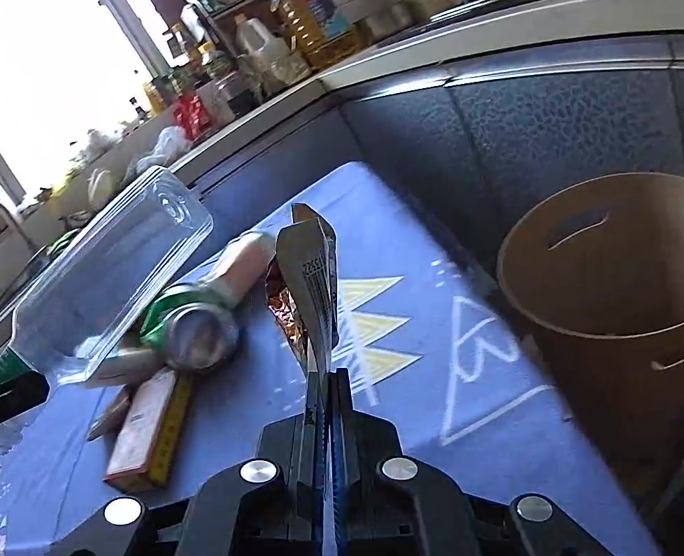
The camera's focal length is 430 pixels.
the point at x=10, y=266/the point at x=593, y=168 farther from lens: the point at x=10, y=266
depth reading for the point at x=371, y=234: 0.41 metres
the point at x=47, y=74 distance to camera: 1.15 metres
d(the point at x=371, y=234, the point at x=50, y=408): 0.54 metres
